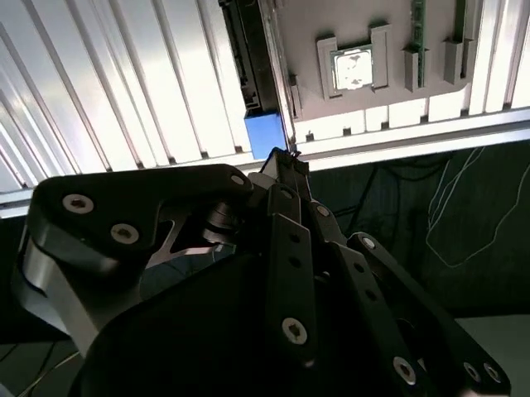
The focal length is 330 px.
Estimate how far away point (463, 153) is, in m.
1.168
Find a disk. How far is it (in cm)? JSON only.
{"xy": [264, 131], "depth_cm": 18.6}
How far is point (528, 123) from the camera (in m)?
0.332
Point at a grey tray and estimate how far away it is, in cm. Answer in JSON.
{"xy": [348, 21], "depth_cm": 28.5}
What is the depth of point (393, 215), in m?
1.312
